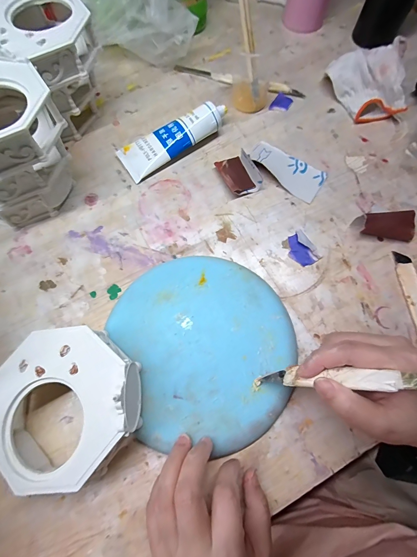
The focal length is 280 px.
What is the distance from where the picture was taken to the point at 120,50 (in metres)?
0.423

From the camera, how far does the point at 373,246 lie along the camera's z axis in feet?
1.017

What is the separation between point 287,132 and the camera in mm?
373

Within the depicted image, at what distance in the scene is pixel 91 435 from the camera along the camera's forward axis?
0.204 metres

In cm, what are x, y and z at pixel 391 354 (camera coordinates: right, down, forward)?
(12.8, 5.3, 19.3)

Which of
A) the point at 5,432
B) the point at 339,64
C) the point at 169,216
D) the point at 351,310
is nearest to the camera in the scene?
the point at 5,432

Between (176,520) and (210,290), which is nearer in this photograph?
(176,520)

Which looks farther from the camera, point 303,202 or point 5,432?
point 303,202

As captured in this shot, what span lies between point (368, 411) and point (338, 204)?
0.232 metres

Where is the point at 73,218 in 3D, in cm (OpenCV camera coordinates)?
(-15.9, -7.0, 32.5)

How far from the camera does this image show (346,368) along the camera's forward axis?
20.2 centimetres

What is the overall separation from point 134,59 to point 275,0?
0.910 ft

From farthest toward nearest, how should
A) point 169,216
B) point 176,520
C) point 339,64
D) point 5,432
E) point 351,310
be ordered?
point 339,64, point 169,216, point 351,310, point 5,432, point 176,520

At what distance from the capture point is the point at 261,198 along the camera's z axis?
1.094 ft

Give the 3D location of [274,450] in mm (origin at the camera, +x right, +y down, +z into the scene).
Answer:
(57, 149, 240)

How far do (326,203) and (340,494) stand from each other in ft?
1.198

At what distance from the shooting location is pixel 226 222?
322 millimetres

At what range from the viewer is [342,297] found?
289 mm

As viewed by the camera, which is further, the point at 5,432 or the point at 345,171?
the point at 345,171

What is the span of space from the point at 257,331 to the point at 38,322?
0.717 ft

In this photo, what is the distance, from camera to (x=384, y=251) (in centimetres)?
30.9

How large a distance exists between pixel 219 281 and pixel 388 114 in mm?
335

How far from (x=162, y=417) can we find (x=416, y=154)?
0.418 metres
